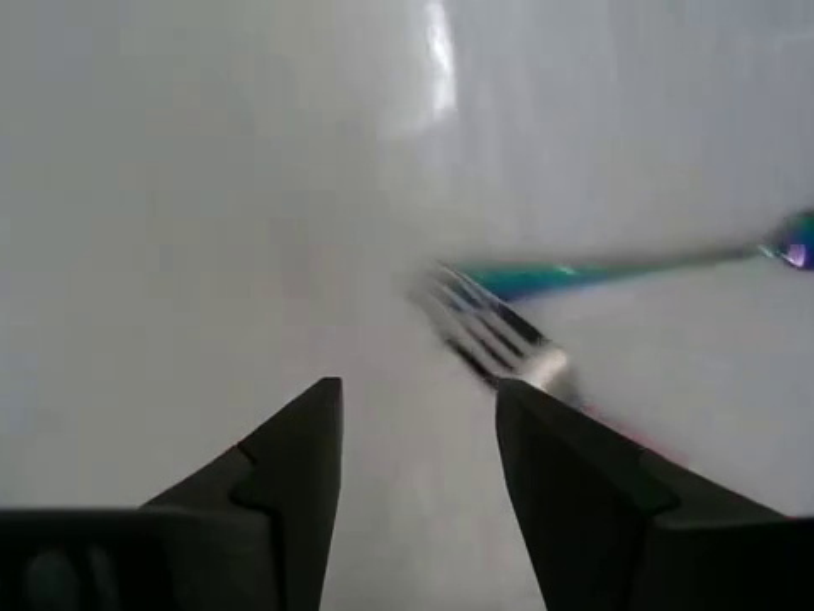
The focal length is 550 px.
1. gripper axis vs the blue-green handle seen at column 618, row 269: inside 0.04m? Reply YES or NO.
NO.
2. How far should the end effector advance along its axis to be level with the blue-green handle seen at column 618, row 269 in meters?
About 0.10m.
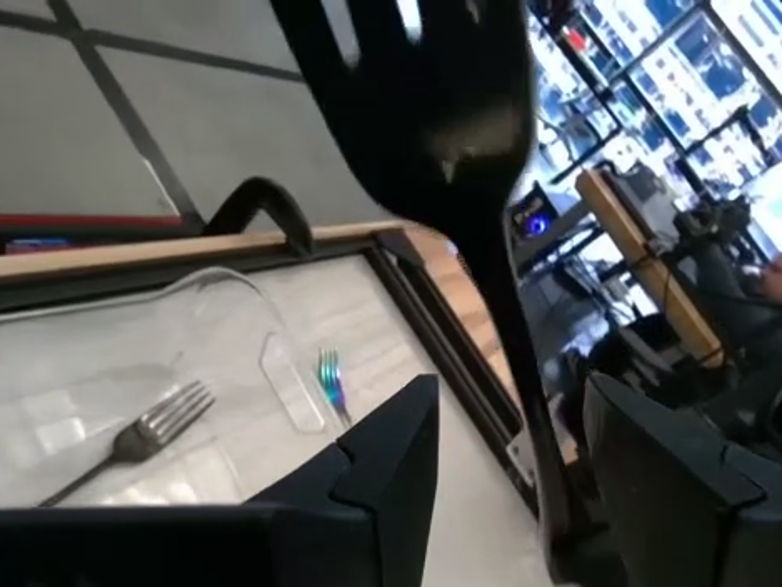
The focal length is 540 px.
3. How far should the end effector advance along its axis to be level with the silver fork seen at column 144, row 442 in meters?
About 0.22m.
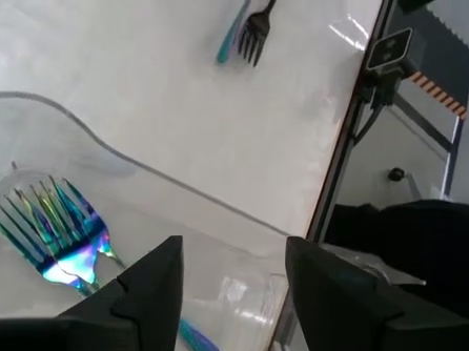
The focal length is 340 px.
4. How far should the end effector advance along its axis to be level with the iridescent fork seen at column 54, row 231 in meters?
About 0.13m.
